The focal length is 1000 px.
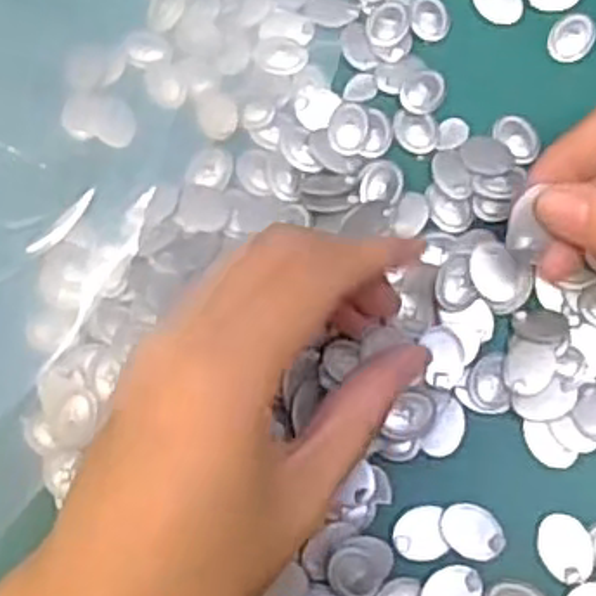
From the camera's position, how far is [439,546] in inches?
12.02

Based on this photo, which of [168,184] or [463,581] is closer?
[463,581]

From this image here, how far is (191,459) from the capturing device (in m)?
0.23

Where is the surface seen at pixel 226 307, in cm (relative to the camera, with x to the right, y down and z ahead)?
(-1.7, 0.2, 24.1)

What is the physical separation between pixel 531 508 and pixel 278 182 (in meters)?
0.13

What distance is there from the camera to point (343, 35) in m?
0.35

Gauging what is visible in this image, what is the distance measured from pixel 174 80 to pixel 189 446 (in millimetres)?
160

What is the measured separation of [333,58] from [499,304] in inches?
4.06

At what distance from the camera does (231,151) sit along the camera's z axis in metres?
0.34

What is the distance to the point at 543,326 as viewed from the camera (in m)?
0.32

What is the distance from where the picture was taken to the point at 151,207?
33.4cm

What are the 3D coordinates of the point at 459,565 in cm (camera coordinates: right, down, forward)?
(4.8, 7.9, 30.5)

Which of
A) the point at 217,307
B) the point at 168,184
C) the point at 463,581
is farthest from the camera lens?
the point at 168,184

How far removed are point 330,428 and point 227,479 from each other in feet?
0.12

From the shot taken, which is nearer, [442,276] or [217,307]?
[217,307]

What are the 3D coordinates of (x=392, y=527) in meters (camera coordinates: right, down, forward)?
(0.028, 0.068, 0.306)

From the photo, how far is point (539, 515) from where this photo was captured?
0.31 meters

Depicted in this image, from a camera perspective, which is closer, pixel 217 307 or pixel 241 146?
pixel 217 307

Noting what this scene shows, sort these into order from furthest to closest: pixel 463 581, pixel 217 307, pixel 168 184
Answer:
pixel 168 184 → pixel 463 581 → pixel 217 307

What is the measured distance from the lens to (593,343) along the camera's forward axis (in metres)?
0.32

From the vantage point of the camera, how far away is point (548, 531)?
0.31 metres

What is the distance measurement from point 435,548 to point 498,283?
0.274ft

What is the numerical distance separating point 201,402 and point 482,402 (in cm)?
11.5
